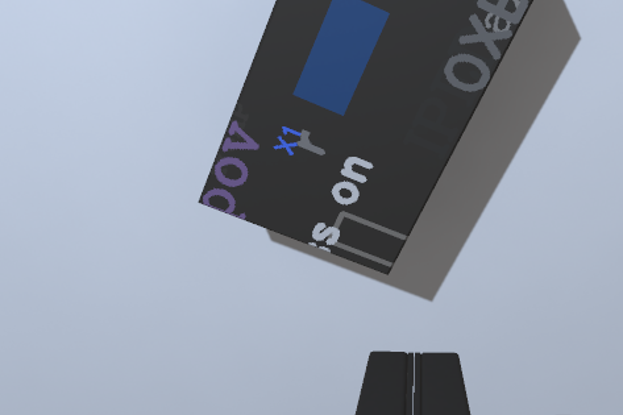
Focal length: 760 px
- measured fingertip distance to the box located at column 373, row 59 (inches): 4.0
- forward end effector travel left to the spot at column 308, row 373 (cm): 13.7
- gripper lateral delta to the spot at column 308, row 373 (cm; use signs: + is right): -4.0
